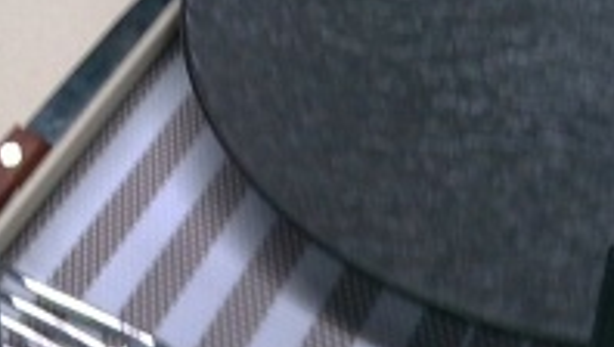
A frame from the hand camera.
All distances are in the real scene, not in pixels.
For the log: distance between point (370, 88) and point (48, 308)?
about 0.108 m
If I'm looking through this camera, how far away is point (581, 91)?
about 0.200 m
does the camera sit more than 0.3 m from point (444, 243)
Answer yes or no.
no
